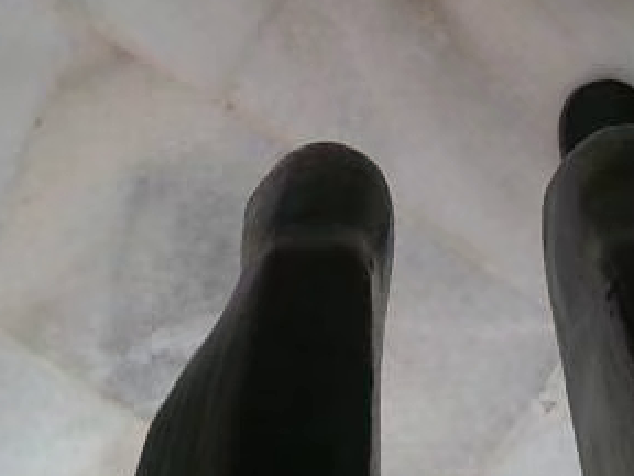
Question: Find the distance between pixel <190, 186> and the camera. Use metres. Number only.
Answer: 0.65

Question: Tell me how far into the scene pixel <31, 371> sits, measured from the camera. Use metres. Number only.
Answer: 0.71

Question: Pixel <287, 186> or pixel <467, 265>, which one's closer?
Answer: pixel <287, 186>

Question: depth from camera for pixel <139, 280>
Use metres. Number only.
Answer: 0.67

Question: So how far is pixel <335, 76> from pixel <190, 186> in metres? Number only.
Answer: 0.13

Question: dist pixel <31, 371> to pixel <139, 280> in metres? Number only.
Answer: 0.11

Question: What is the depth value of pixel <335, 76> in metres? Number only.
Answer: 0.61

